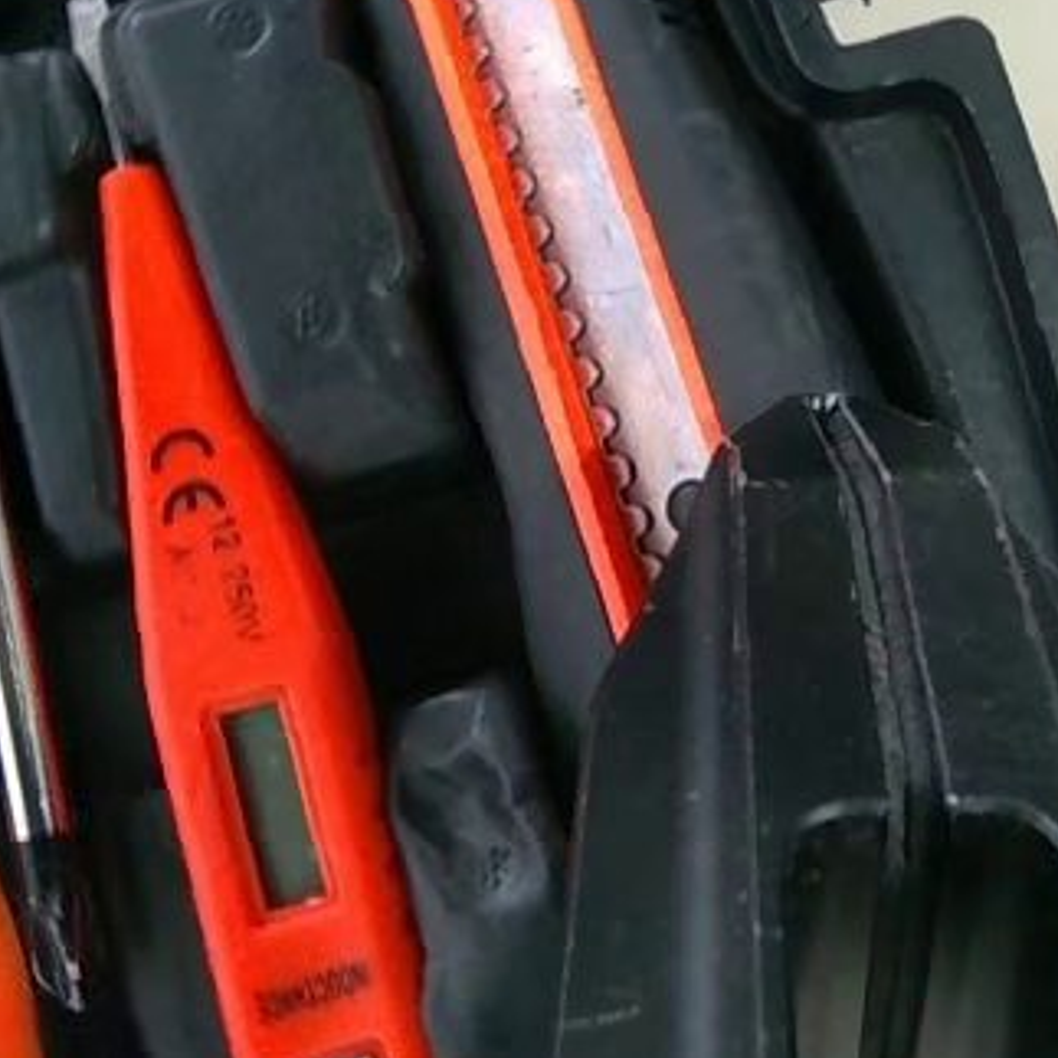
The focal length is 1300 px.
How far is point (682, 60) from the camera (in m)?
0.11
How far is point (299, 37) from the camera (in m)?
0.11
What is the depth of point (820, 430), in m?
0.09
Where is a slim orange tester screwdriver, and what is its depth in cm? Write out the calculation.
Position in the image: (257, 699)
Opposite edges: (144, 675), (345, 627)
Size in pixels = √((345 - 144)² + (675 - 627)²) = 207 px
Actual size ≈ 1.6 cm
Distance from the camera = focal length × actual size / size in pixels = 1300 × 1.6 / 207 = 10.0 cm
